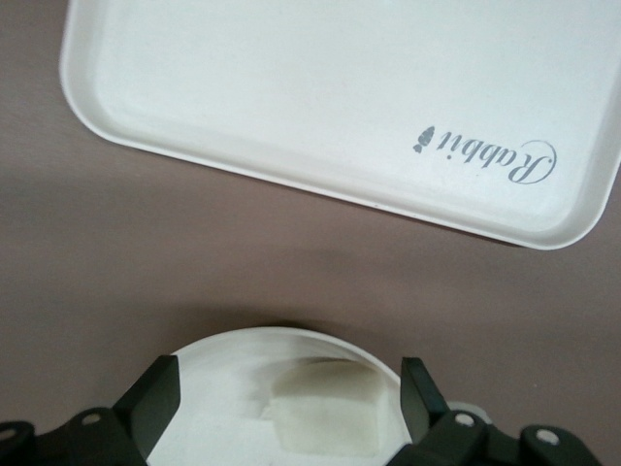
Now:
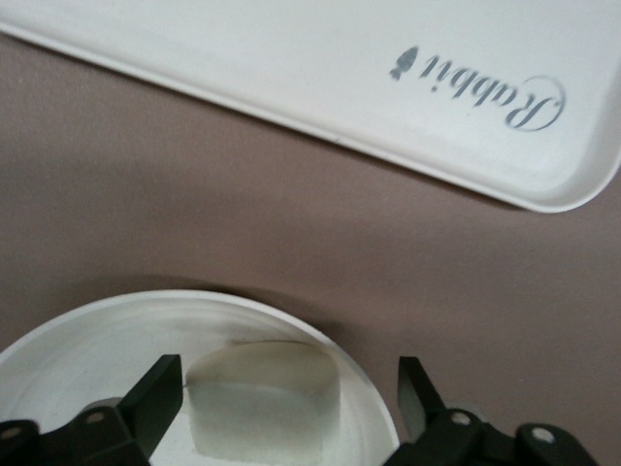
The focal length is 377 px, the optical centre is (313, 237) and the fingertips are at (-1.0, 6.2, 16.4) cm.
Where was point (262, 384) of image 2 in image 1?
[330, 395]
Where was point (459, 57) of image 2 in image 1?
[467, 131]
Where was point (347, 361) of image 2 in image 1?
[391, 375]
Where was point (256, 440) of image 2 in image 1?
[328, 438]
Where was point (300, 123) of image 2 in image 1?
[345, 195]
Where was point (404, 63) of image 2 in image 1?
[423, 140]
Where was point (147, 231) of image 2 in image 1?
[231, 281]
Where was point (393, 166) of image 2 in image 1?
[419, 221]
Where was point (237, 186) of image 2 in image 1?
[297, 243]
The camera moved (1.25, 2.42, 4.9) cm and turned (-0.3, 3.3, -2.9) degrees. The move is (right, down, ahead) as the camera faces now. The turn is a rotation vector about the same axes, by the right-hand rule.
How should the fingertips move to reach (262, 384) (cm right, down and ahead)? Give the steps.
Same point in image 1: (330, 395)
Lens distortion: small
Without the rotation = (330, 395) rotated by (0.3, -3.3, 2.9) degrees = (300, 393)
Parallax in x = 300 - 262 = 38 px
Pixels from centre = 300 - 313 = -13 px
Depth = (focal length * move right - pixels from centre * move ahead) / parallax = (377 * 1.25 - (-13) * 4.9) / 38 = (471.25 - (-63.7)) / 38 = 534.95 / 38 = 14.1 cm
Right of the camera = (x - centre x) * depth / focal length = (262 - 313) * 14.1 / 377 = -1.9 cm
Down from the camera = (y - centre y) * depth / focal length = (384 - 237) * 14.1 / 377 = 5.5 cm
From the fingertips = (right, down, depth) - fingertips = (-1.9, 5.5, 14.1) - (-1.0, 6.2, 16.4) = (-0.9, -0.7, -2.3) cm
Between the fingers? yes
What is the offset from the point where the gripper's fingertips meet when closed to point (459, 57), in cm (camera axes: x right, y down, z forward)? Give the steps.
Same point in image 1: (467, 131)
Lens distortion: small
Without the rotation = (467, 131) rotated by (0.3, -3.3, 2.9) degrees = (447, 138)
Parallax in y = 138 - 57 = 81 px
Pixels from centre = 138 - 237 = -99 px
Depth = (focal length * move down - pixels from centre * move ahead) / parallax = (377 * 2.42 - (-99) * 4.9) / 81 = (912.34 - (-485.1)) / 81 = 1397.44 / 81 = 17.3 cm
Right of the camera = (x - centre x) * depth / focal length = (459 - 313) * 17.3 / 377 = 6.7 cm
Down from the camera = (y - centre y) * depth / focal length = (57 - 237) * 17.3 / 377 = -8.3 cm
From the fingertips = (right, down, depth) - fingertips = (6.7, -8.3, 17.3) - (-1.0, 6.2, 16.4) = (7.7, -14.5, 0.9) cm
Between the fingers? no
